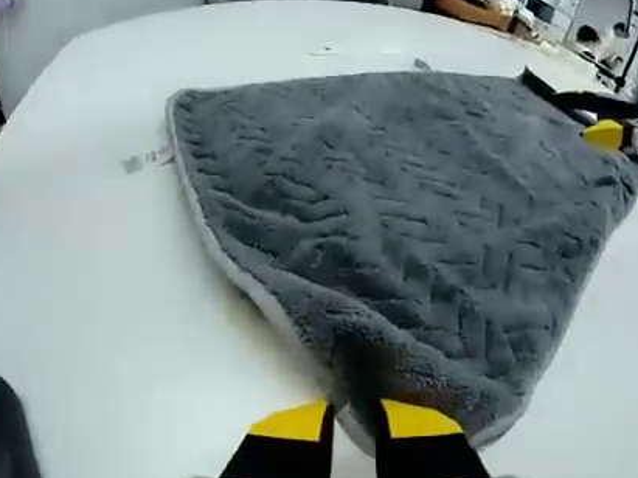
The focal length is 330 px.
<question>How far is the surface at (478, 190) from me, looking through this camera, in centimeters?</question>
<answer>Roughly 21.3 cm.</answer>
<question>Please tell me the depth of the grey towel seen at (407, 211) as seen from the camera. Report lengths in centimeters.</question>
<answer>Roughly 18.6 cm.</answer>
<question>50 cm: is the surface at (553, 160) farther than that from the camera? Reply YES or NO.</question>
<answer>NO.</answer>
<question>Need depth of the surface at (297, 438) from the camera. Report lengths in centimeters.</question>
<answer>Roughly 8.1 cm.</answer>
<question>Estimate how far from the lens the surface at (312, 191) is. Report lengths in centimeters.</question>
<answer>Roughly 18.7 cm.</answer>
